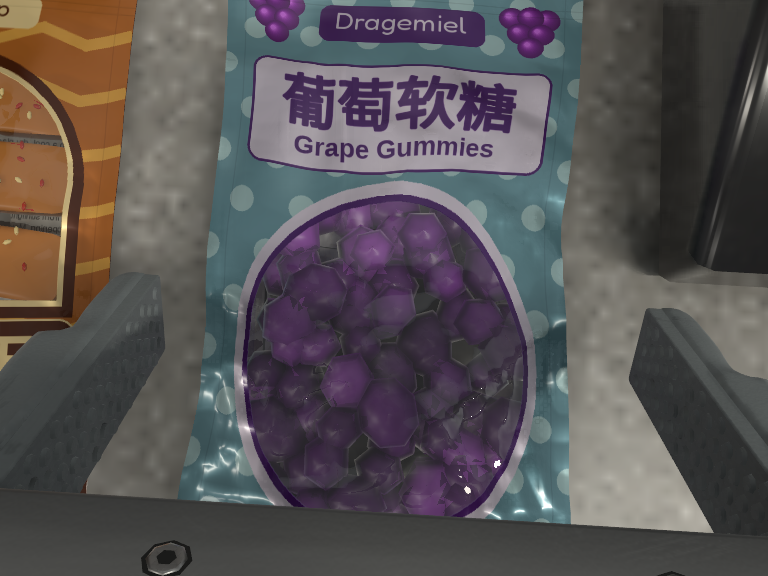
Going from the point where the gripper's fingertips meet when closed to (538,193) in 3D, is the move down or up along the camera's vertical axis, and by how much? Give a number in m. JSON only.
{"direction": "up", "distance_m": 0.036}

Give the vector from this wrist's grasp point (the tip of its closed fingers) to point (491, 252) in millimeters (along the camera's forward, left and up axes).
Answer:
(25, -25, 19)

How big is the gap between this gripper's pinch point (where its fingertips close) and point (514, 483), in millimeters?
53

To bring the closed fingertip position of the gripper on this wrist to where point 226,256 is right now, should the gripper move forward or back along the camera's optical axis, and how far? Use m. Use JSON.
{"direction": "forward", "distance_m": 0.022}

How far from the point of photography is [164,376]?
0.22 m

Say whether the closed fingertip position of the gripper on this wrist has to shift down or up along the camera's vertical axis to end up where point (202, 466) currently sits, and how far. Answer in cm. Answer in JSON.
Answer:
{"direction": "down", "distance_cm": 3.7}

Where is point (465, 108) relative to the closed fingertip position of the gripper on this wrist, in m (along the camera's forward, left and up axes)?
(0.034, -0.019, 0.060)

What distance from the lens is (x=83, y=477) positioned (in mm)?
123

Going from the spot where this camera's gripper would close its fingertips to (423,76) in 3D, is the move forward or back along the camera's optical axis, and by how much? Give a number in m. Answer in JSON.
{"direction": "forward", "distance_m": 0.039}

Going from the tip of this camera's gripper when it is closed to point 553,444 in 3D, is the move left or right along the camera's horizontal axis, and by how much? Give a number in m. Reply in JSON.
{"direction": "right", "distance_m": 0.041}

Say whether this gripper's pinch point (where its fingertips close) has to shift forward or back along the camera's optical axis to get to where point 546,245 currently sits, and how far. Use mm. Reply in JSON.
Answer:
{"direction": "forward", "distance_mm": 25}

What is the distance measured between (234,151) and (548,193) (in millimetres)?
89

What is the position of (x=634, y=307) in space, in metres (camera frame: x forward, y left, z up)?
(0.224, -0.081, -0.006)

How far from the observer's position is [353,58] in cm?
20.5

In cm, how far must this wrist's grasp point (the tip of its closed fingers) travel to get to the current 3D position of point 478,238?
4.0

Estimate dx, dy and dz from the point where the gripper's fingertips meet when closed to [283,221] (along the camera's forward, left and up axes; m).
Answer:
(0.025, 0.031, 0.027)

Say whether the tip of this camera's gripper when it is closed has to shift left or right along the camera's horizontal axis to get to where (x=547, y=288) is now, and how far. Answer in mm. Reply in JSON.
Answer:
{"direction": "right", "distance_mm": 40}

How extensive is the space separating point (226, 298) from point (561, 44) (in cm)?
12.5

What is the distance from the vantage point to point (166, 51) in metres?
0.23

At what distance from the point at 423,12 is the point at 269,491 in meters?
0.15
